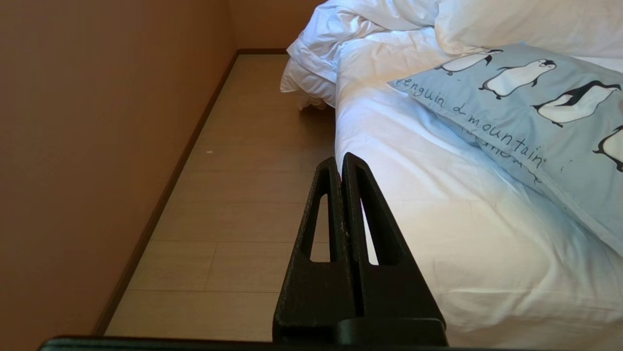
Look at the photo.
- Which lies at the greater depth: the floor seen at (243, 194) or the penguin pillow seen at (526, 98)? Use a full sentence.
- Of the floor seen at (243, 194) and the penguin pillow seen at (526, 98), the one farther from the camera is the floor.
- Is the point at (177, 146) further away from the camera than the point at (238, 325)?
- Yes
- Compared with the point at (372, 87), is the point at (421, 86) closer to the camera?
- Yes
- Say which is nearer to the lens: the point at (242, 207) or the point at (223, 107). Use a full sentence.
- Comparing the point at (242, 207) with the point at (223, 107), the nearer to the camera is the point at (242, 207).
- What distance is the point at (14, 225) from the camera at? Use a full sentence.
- Measured from the camera, the point at (14, 225) is 704 mm away.
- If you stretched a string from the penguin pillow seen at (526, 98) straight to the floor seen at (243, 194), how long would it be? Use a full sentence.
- Measured point to point, the penguin pillow seen at (526, 98) and the floor seen at (243, 194) are 1122 mm apart.
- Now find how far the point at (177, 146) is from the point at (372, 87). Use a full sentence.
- Between the point at (372, 87) and the point at (177, 146), the distance is 1039 mm.
